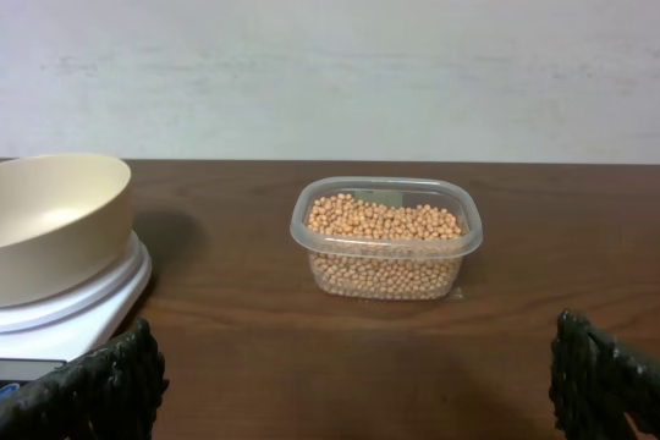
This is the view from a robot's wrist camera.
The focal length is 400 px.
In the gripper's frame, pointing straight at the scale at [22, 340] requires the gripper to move down.
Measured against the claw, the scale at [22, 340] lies left.
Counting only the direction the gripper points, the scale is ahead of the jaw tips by 0.152 metres.
